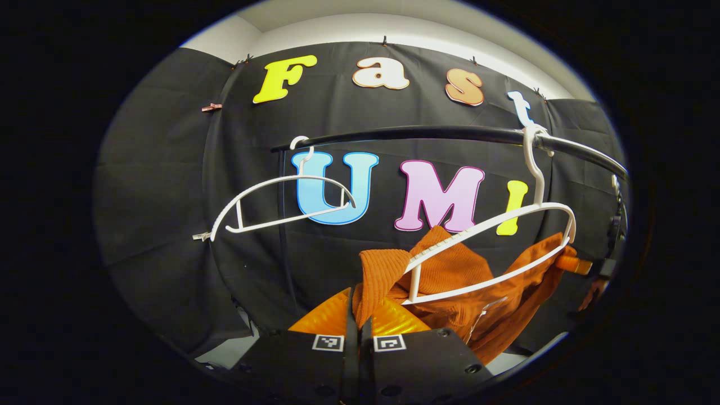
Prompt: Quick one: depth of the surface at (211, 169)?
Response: 64.1 cm

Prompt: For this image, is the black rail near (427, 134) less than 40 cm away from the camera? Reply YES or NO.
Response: YES

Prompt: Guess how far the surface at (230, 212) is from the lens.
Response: 70.0 cm

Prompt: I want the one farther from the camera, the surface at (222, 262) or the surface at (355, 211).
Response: the surface at (222, 262)

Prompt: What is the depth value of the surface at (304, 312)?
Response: 83.4 cm

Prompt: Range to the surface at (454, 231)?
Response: 66.4 cm

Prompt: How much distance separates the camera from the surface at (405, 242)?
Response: 68.0 cm

